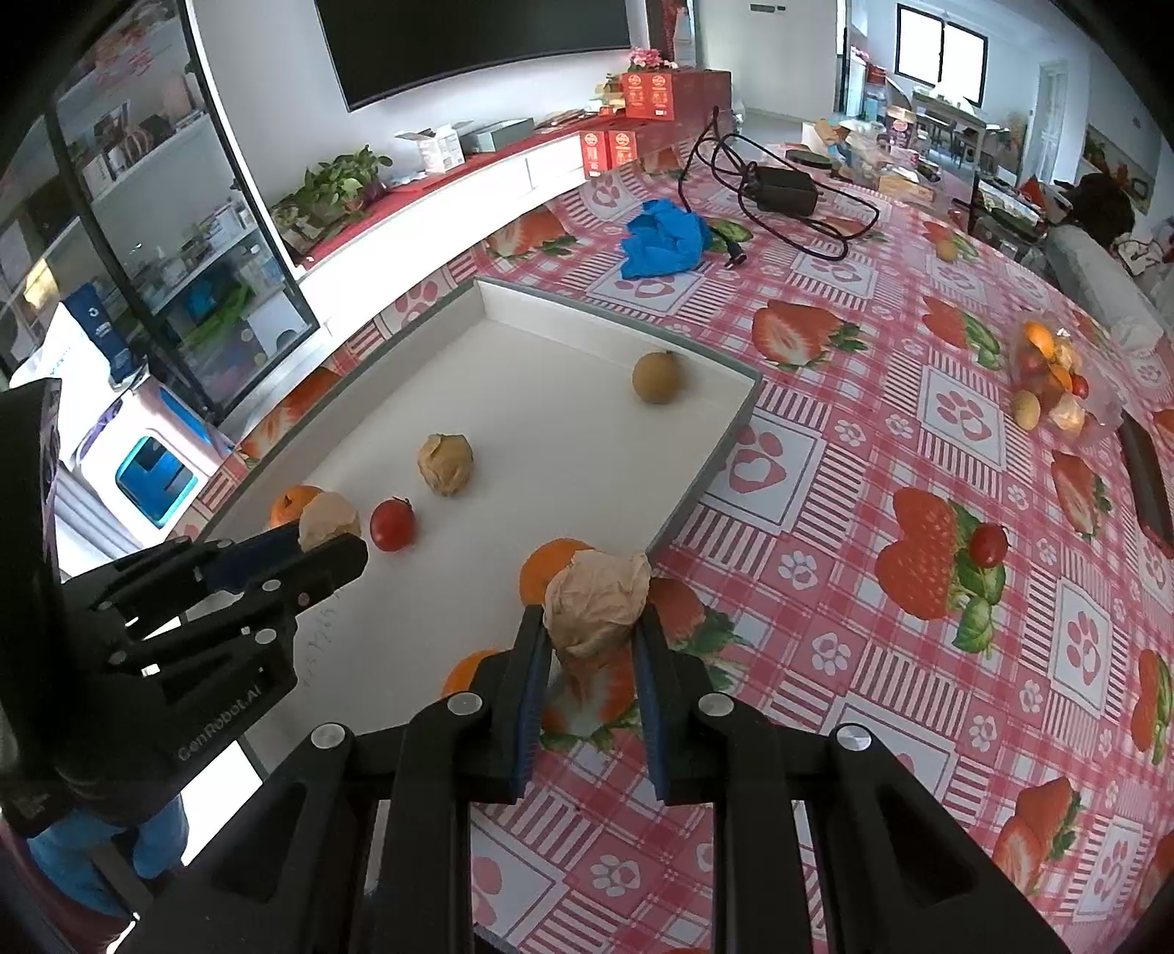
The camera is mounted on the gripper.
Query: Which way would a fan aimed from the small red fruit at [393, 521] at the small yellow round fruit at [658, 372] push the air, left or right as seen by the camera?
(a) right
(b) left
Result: a
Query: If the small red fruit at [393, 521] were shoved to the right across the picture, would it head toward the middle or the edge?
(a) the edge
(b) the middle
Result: b
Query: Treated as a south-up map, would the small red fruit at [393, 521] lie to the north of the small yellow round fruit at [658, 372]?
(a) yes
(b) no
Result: a
